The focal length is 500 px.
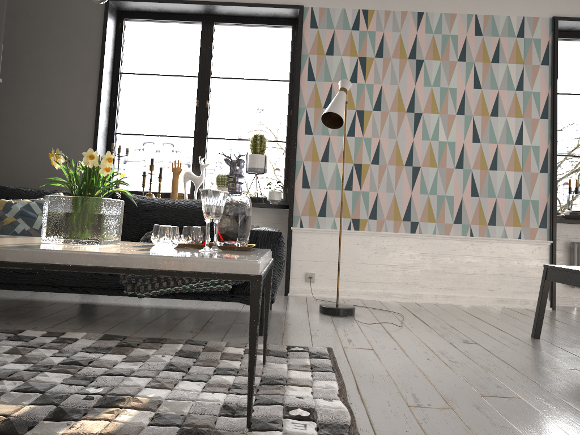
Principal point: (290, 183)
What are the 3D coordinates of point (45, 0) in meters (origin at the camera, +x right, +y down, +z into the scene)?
(-2.28, -1.69, 4.66)

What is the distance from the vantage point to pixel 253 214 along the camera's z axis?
4751 millimetres

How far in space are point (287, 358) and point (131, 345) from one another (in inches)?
28.7

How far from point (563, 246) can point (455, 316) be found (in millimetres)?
1679

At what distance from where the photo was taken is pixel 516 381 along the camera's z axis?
2.16m

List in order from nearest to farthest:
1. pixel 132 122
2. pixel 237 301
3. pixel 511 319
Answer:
pixel 237 301, pixel 511 319, pixel 132 122

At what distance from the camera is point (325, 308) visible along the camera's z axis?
11.5ft

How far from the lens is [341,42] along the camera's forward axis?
4585mm

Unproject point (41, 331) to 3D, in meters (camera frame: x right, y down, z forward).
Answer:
(-1.27, 0.75, 2.55)

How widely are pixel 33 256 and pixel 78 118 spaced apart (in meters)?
3.35

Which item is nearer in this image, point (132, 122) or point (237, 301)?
point (237, 301)

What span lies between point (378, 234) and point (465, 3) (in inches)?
89.5

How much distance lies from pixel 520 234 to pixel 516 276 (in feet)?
1.21

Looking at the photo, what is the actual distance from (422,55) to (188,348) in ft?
11.1

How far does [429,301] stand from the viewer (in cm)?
436

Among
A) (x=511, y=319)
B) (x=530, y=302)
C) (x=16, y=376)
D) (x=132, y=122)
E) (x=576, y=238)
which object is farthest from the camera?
(x=132, y=122)

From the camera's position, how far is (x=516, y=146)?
4.49 metres

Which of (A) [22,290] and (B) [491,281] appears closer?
(A) [22,290]

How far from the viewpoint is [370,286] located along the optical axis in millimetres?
4398

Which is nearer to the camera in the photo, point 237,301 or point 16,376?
point 16,376

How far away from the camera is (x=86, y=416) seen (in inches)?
58.7

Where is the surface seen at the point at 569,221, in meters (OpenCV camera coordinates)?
(2.47, 0.34, 4.42)

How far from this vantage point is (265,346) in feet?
7.10
